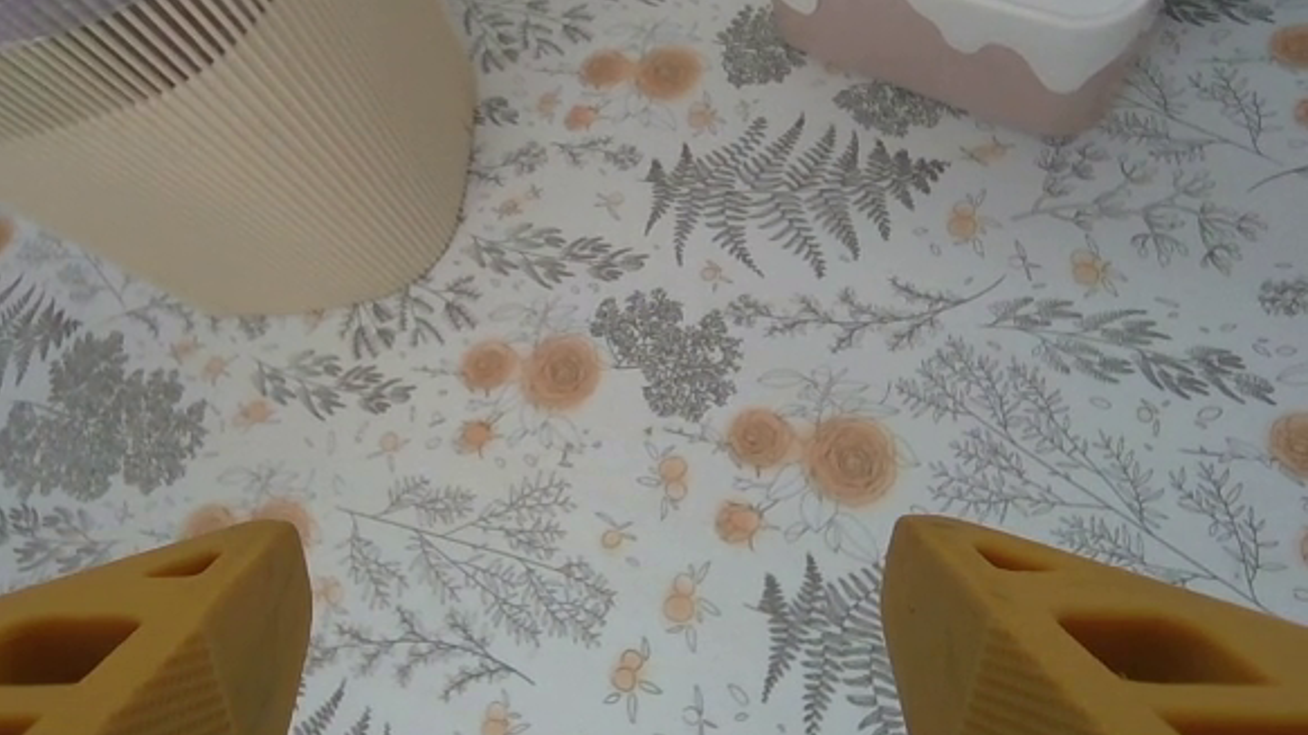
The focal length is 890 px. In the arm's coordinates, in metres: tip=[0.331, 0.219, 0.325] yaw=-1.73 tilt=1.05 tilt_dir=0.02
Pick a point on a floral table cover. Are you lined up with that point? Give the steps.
Floral table cover: pixel (756, 304)
Going straight down, the gripper lands at: (828, 732)
Error right in the image: about -0.009 m
Error up in the image: about 0.188 m
Image right, in the arm's axes = (cos(yaw), sin(yaw)) = (cos(-1.73), sin(-1.73)) = (-0.159, -0.987)
Image up, in the arm's axes = (-sin(yaw), cos(yaw)) = (0.987, -0.159)
Move = error right * image right + error up * image up = -0.009 * (-0.159, -0.987) + 0.188 * (0.987, -0.159) = (0.187, -0.021) m
Target = tip + move = (0.331, 0.219) + (0.187, -0.021) = (0.518, 0.198) m
Distance to move = sqrt(0.187^2 + (-0.021)^2) = 0.188 m
Lined up (within 0.02 m)? 0.188 >= 0.02, so no
